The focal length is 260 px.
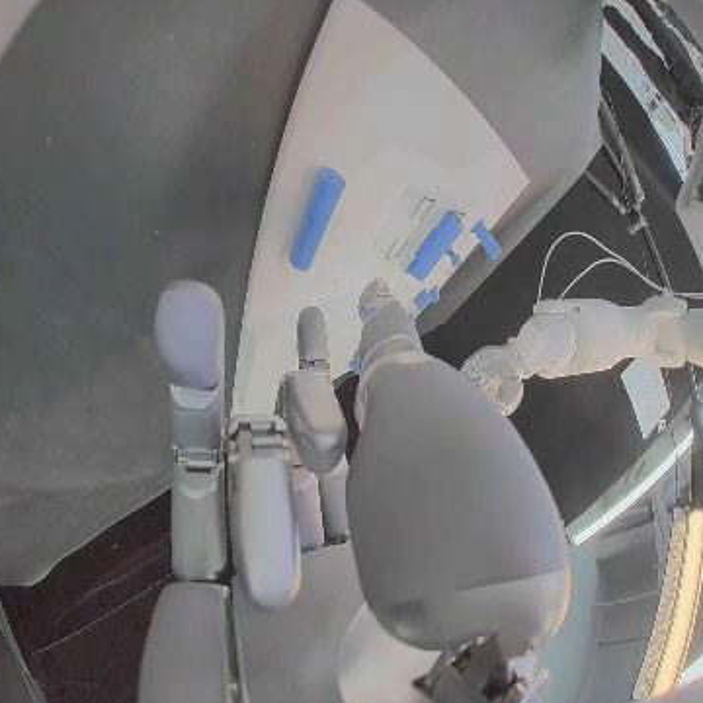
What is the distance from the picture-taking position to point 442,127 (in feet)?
0.481

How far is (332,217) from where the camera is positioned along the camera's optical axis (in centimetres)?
16.1

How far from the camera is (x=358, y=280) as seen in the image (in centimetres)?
24.5

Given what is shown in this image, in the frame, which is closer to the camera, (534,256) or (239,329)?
(239,329)

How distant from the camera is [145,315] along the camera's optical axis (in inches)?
4.70

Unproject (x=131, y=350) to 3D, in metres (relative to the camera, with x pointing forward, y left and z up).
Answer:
(0.126, 0.130, 0.004)

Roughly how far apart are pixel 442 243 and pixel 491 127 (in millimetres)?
92

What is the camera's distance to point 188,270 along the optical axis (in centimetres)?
12.3

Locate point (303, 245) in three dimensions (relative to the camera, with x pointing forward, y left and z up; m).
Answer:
(0.142, 0.027, 0.047)

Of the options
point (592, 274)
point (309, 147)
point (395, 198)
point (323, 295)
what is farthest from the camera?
point (592, 274)

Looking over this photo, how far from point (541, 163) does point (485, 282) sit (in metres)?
0.533

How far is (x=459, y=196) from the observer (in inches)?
9.05

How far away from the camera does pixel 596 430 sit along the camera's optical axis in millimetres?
772

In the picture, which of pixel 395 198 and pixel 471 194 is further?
pixel 471 194

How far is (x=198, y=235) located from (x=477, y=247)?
0.440 m

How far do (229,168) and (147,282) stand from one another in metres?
0.059

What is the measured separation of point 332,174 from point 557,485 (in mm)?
1263

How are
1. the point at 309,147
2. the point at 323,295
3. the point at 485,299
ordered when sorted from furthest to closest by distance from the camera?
the point at 485,299 > the point at 323,295 > the point at 309,147

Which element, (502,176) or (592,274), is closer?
(502,176)

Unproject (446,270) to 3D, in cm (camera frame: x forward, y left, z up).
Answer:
(39.0, -14.6, 10.3)

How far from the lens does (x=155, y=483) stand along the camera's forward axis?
270 millimetres

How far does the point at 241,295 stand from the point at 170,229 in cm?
6.9

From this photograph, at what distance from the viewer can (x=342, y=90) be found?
9.7 centimetres
